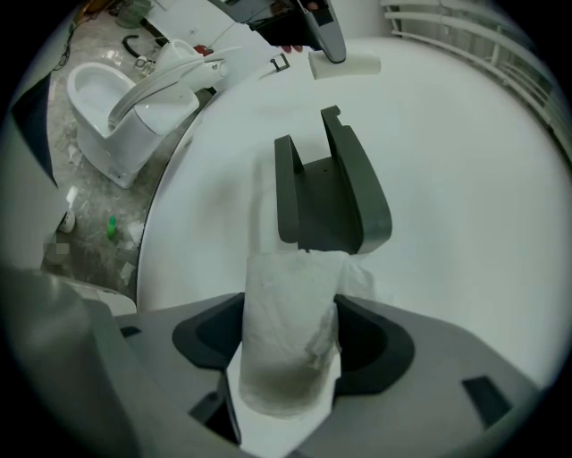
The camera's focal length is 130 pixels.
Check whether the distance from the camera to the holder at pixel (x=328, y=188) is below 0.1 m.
No
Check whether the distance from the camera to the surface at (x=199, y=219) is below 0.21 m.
No
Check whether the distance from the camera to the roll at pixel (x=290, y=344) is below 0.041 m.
No
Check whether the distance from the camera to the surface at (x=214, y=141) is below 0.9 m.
Yes
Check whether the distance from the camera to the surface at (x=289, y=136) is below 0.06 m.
No
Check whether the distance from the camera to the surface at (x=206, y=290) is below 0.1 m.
No
